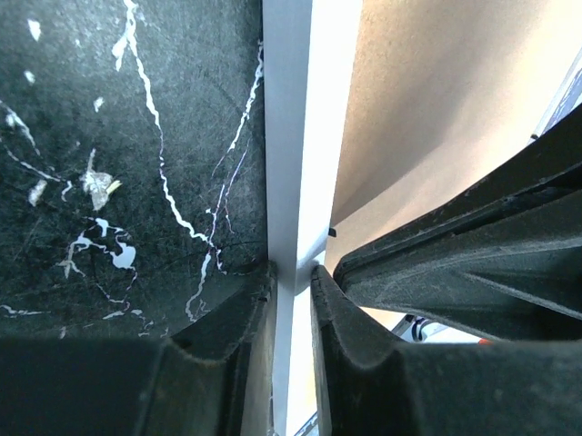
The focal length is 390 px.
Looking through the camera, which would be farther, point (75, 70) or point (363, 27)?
point (363, 27)

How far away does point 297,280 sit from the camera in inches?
5.52

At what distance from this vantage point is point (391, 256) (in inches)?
4.81

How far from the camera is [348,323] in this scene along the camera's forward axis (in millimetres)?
86

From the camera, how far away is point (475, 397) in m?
0.03

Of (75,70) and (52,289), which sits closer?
(75,70)

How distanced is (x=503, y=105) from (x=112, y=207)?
0.24 m

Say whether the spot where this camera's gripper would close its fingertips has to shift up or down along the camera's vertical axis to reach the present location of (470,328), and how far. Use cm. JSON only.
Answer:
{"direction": "down", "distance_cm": 1.9}

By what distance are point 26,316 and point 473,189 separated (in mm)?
120

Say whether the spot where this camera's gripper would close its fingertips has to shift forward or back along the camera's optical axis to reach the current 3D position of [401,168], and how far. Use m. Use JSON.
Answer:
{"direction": "forward", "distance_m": 0.030}

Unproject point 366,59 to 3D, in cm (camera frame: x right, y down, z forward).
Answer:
(2.1, -4.5, 11.0)

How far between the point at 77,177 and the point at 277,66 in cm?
4.9

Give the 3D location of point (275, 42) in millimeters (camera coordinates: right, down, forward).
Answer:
(-3, -39, 87)

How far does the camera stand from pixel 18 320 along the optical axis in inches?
3.27

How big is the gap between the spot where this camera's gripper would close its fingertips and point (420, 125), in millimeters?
82

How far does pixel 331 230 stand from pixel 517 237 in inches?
2.50

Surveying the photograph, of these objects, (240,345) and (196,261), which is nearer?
(240,345)

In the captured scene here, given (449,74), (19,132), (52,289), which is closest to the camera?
(19,132)

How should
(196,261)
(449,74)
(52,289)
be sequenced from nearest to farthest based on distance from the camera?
1. (52,289)
2. (196,261)
3. (449,74)

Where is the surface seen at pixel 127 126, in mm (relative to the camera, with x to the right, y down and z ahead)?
(-32, -18, 77)

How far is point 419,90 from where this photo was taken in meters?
0.15

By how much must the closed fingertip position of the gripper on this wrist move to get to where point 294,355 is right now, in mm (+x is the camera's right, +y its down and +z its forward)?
(1, 42, 24)

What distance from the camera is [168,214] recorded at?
9.8cm

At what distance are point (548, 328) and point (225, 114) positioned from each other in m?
0.13

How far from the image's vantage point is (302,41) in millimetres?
82

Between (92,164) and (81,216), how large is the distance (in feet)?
0.04

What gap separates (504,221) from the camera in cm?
10.8
